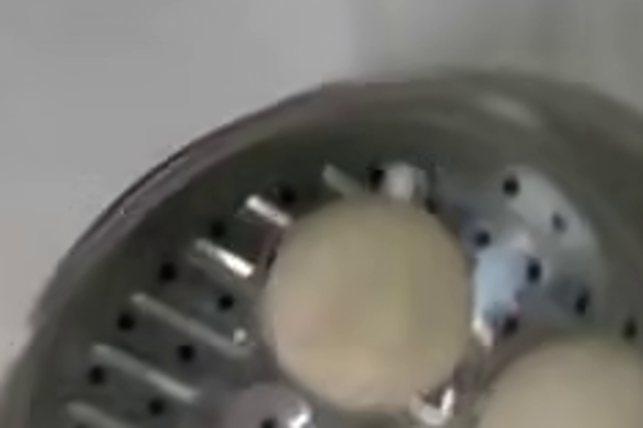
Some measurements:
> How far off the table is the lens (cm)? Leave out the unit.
48
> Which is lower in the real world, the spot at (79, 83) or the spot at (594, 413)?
spot at (79, 83)
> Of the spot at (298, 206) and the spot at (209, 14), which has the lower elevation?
spot at (209, 14)
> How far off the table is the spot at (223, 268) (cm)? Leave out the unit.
15
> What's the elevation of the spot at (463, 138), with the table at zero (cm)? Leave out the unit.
16
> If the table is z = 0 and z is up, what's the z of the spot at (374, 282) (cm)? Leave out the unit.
20
